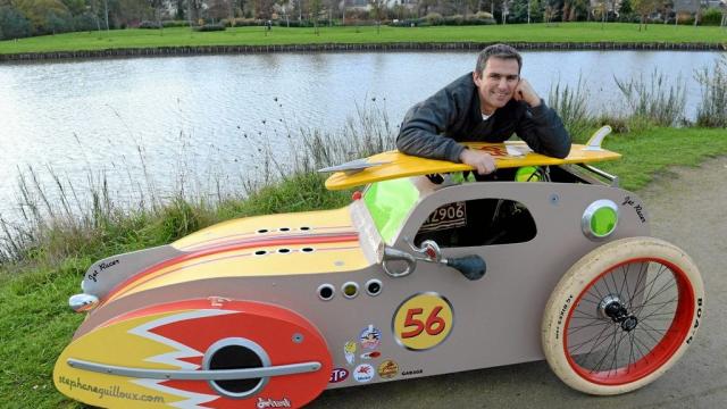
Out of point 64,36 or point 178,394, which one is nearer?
point 178,394

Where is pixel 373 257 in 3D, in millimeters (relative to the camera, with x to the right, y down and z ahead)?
(50, 275, 2928)

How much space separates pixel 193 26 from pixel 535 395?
64007 mm

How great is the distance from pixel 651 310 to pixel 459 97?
7.00 feet

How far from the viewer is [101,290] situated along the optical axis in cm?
311

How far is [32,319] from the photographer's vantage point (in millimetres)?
3957

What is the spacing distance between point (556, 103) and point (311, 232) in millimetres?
6898

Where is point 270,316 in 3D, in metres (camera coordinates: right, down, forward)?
(-0.44, 0.54, 2.69)

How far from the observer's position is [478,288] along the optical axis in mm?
2955

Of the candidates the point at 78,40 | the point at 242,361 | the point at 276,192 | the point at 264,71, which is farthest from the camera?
the point at 78,40

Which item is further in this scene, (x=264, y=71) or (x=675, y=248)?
(x=264, y=71)

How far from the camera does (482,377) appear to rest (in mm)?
3299

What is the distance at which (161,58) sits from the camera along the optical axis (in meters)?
33.3

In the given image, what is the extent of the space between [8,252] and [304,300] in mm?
4705

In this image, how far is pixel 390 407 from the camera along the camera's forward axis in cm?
309

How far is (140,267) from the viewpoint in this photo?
3137 mm

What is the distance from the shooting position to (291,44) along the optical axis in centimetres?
3600

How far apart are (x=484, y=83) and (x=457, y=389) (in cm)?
175

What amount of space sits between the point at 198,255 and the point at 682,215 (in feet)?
16.0

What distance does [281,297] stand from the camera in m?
2.77

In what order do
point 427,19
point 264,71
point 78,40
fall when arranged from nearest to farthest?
point 264,71
point 78,40
point 427,19

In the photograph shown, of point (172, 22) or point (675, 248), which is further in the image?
point (172, 22)

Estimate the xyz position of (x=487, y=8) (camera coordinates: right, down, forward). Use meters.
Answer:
(14.79, -23.29, 66.88)
